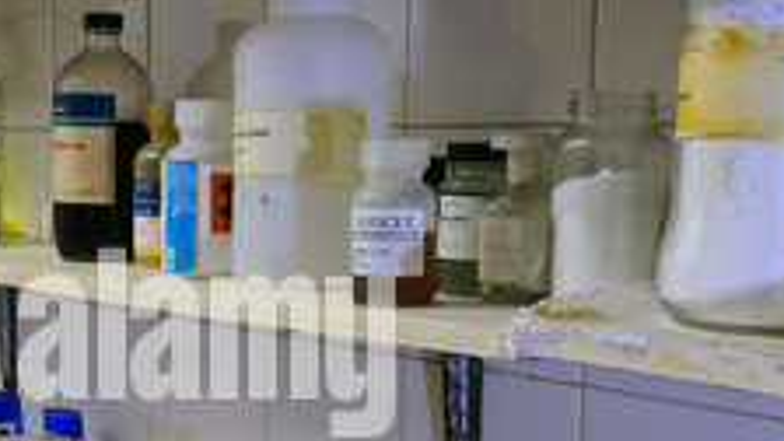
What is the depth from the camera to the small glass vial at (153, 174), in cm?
133.0
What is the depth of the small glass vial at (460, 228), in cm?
109.4
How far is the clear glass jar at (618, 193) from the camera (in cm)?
99.2
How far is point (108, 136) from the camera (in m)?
1.419
